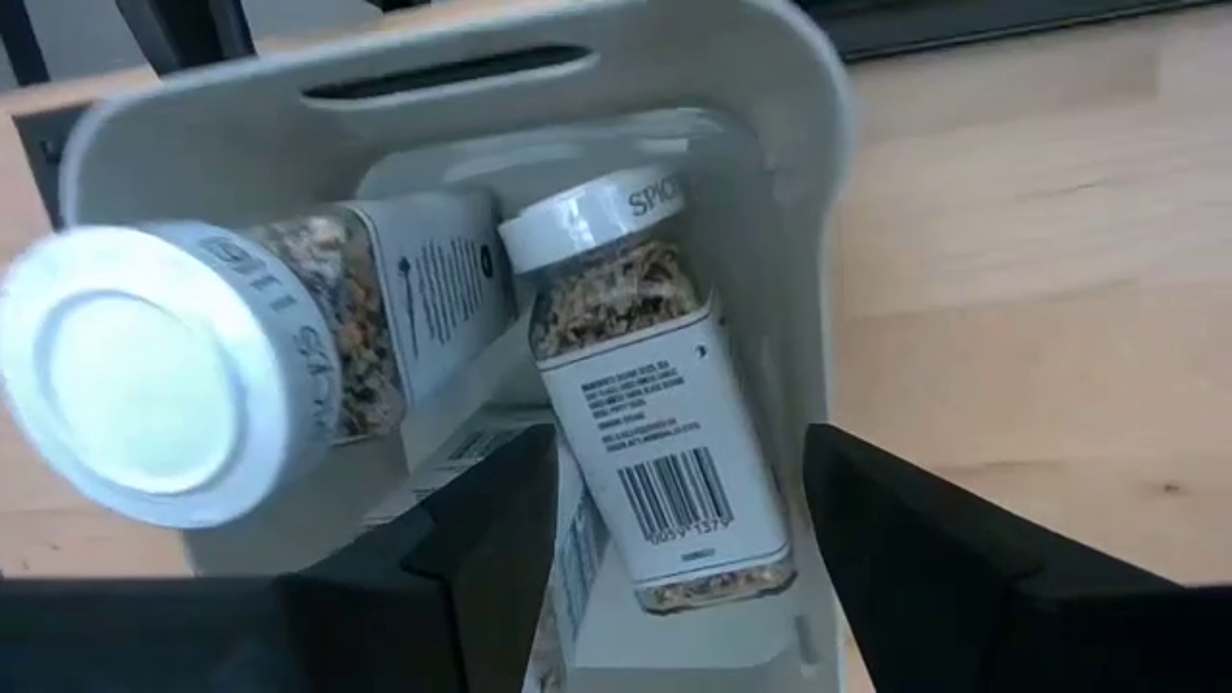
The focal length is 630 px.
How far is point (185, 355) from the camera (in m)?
0.081
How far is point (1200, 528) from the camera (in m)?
0.172
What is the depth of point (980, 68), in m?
0.150
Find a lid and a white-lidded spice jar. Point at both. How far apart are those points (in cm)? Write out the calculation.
Lid: pixel (605, 210), depth: about 13.1 cm
White-lidded spice jar: pixel (630, 349), depth: about 13.5 cm
Difference across the image: about 2.9 cm
Depth difference = 13.5 - 13.1 = 0.4 cm
Straight-line distance = sqrt(difference across the image^2 + depth difference^2) = sqrt(2.9^2 + 0.4^2) = 2.9 cm
